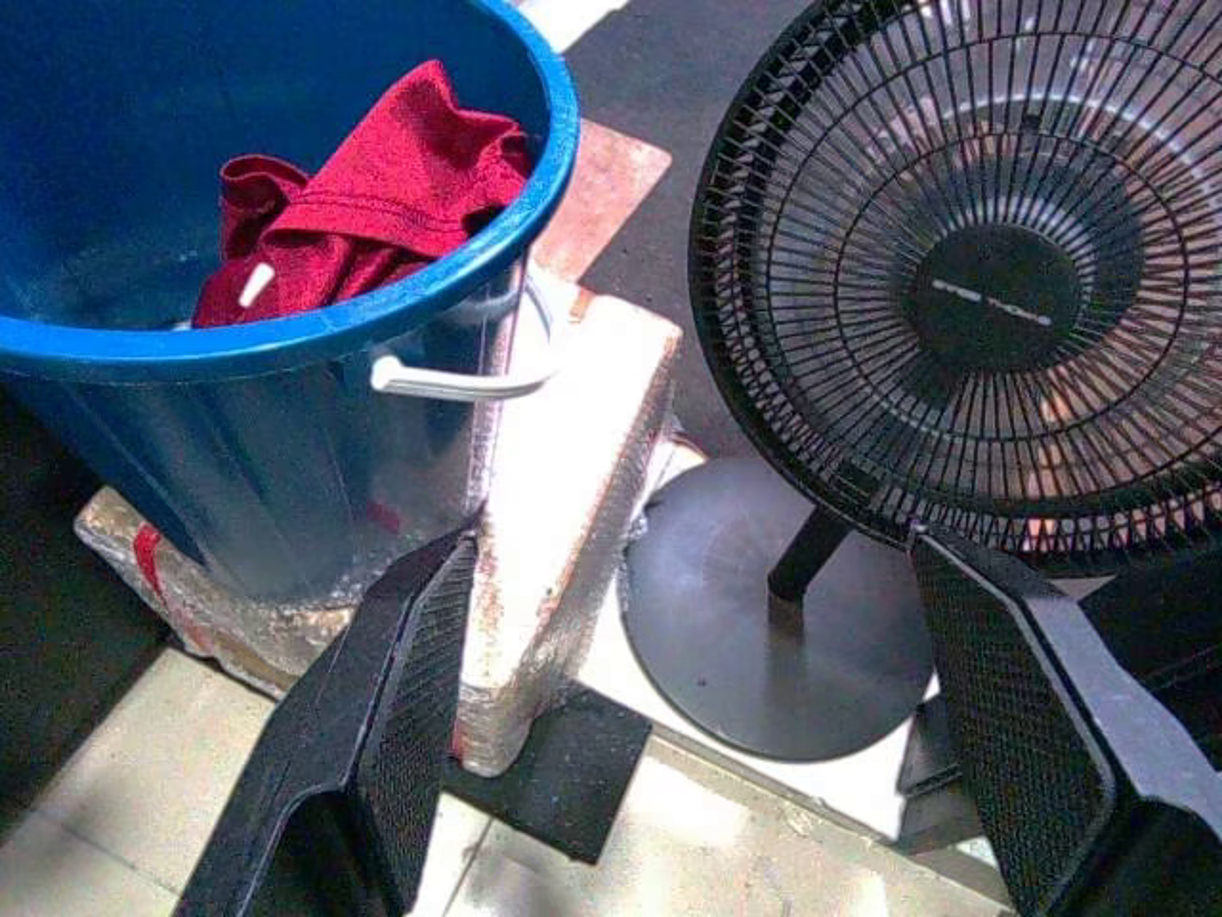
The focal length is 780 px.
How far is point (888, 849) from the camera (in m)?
0.75
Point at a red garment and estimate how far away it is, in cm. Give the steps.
Position in the image: (365, 191)
Edge pixels: (218, 269), (512, 120)
Size in pixels = √((512 - 218)² + (269 - 120)²) = 330 px
Physical size ≈ 17.1 cm
Depth = focal length · physical size / size in pixels = 780 · 17.1 / 330 = 40.4 cm
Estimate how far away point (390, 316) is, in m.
0.27
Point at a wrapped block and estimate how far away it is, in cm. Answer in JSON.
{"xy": [564, 497], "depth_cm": 59.5}
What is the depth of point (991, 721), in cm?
8.9
